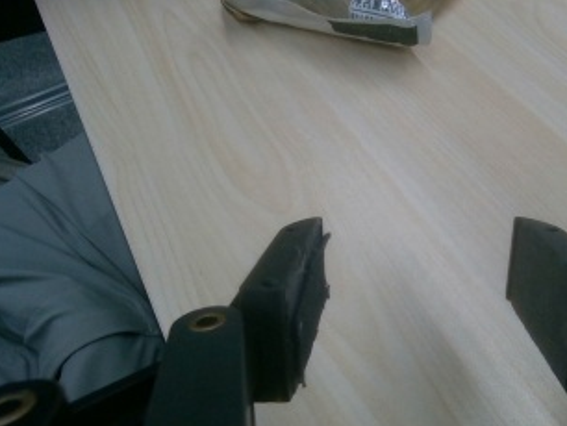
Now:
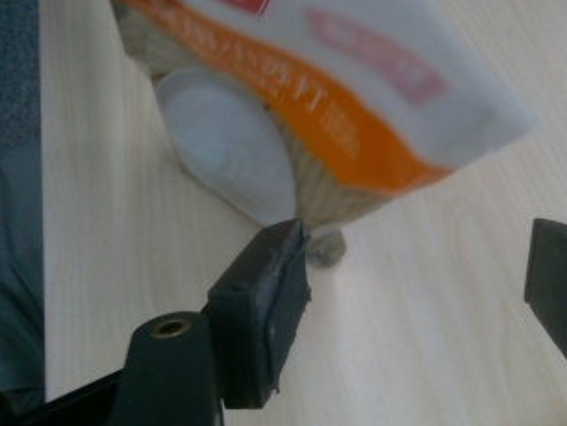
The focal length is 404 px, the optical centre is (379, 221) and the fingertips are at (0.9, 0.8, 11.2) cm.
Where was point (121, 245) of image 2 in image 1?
[177, 143]
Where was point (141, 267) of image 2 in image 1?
[205, 155]
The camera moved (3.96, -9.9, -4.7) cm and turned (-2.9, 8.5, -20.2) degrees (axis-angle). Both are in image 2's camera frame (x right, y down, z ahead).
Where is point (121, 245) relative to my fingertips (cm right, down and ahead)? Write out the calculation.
In image 1: (177, 143)
Lens distortion: small
Corrected for the turn = (177, 143) rotated by (2.9, -8.5, 20.2) degrees = (142, 31)
Shift in y = 31 - 245 = -214 px
Pixels from centre = 31 - 221 = -190 px
Depth = (focal length × move down - pixels from centre × move ahead) / shift = (404 × (-9.9) - (-190) × (-4.7)) / (-214) = (-3999.6 - 893) / (-214) = -4892.6 / (-214) = 22.9 cm
Right of the camera ≈ -14.8 cm
Down from the camera ≈ 1.4 cm
Offset = (right, down, depth) - fingertips = (-14.8, 1.4, 22.9) - (0.9, 0.8, 11.2) = (-15.7, 0.6, 11.7) cm
Between the fingers? no
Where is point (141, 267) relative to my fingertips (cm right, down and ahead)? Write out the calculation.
In image 1: (205, 155)
Lens distortion: small
Corrected for the turn = (205, 155) rotated by (2.9, -8.5, 20.2) degrees = (168, 56)
Shift in y = 56 - 267 = -211 px
Pixels from centre = 56 - 221 = -165 px
Depth = (focal length × move down - pixels from centre × move ahead) / shift = (404 × (-9.9) - (-165) × (-4.7)) / (-211) = (-3999.6 - 775.5) / (-211) = -4775.1 / (-211) = 22.6 cm
Right of the camera = (x - centre x) × depth / focal length = (141 - 379) × 22.6 / 404 = -13.3 cm
Down from the camera = (y - centre y) × depth / focal length = (267 - 221) × 22.6 / 404 = 2.6 cm
Offset = (right, down, depth) - fingertips = (-13.3, 2.6, 22.6) - (0.9, 0.8, 11.2) = (-14.2, 1.8, 11.4) cm
Between the fingers? no
